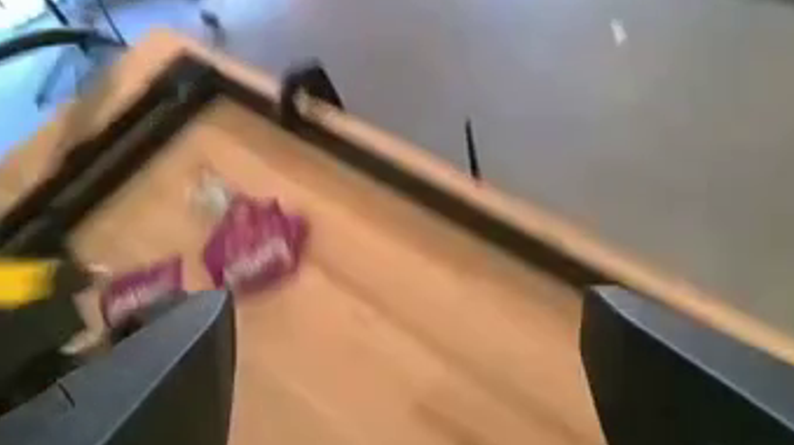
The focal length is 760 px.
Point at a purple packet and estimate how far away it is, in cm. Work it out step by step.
Location: (146, 284)
Endpoints: (101, 310), (180, 265)
Apparent span = sqrt((180 - 101)**2 + (310 - 265)**2) = 91 px
Physical span ~ 8.2 cm
Distance from the camera = focal length * physical span / apparent span = 760 * 8.2 / 91 = 68.5 cm
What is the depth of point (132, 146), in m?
0.792
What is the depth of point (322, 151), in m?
0.725
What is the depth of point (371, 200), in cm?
66.9
